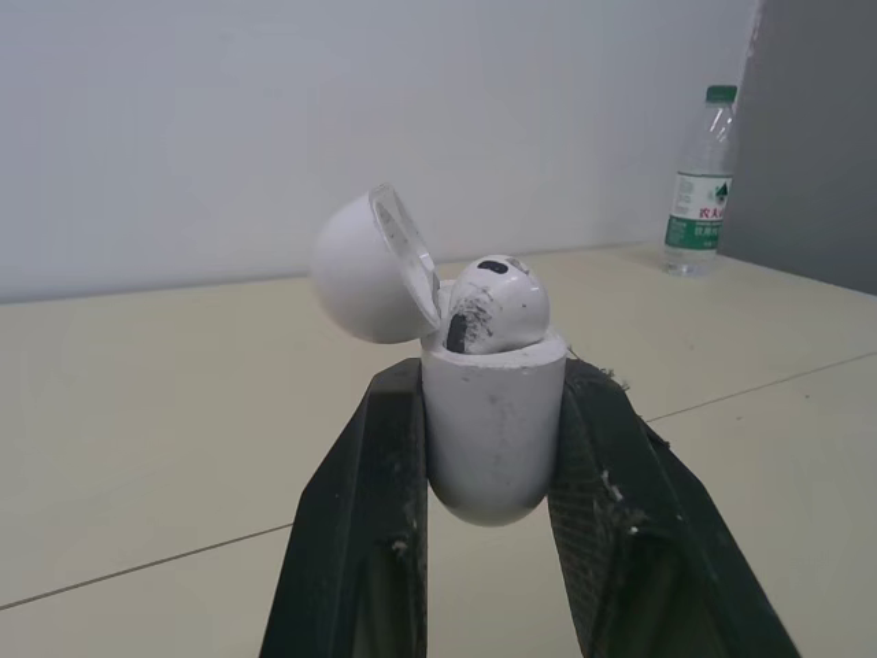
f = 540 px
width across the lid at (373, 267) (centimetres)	1.7
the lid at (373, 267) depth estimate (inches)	2.6
